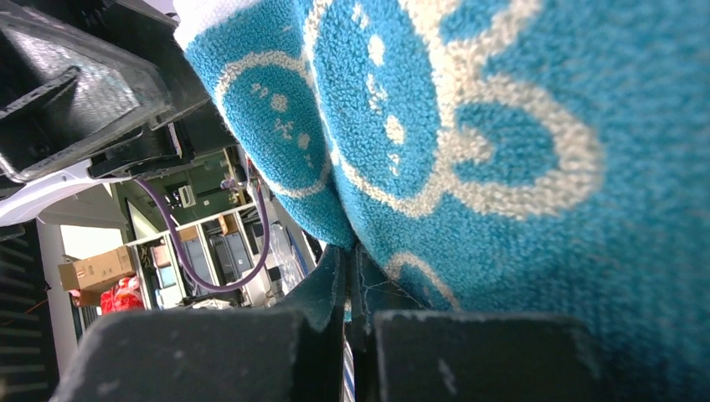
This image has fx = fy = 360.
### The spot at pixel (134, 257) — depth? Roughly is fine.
The spot at pixel (134, 257) sits about 332 centimeters away.

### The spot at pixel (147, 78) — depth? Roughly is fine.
The spot at pixel (147, 78) sits about 12 centimeters away.

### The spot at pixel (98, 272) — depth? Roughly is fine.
The spot at pixel (98, 272) sits about 316 centimeters away.

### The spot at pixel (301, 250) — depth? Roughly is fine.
The spot at pixel (301, 250) sits about 35 centimeters away.

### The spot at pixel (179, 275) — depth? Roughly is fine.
The spot at pixel (179, 275) sits about 329 centimeters away.

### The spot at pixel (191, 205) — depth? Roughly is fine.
The spot at pixel (191, 205) sits about 371 centimeters away.

